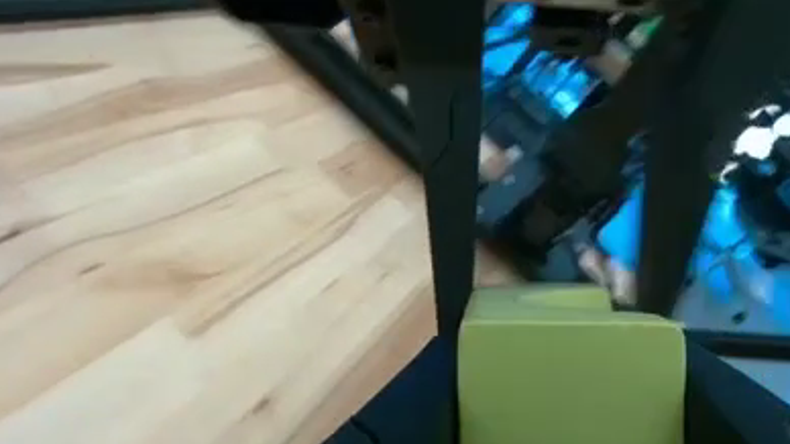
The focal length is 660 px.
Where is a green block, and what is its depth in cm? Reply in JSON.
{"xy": [569, 365], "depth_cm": 8.5}
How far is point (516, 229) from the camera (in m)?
0.659
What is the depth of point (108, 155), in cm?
41.8
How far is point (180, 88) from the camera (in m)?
0.508
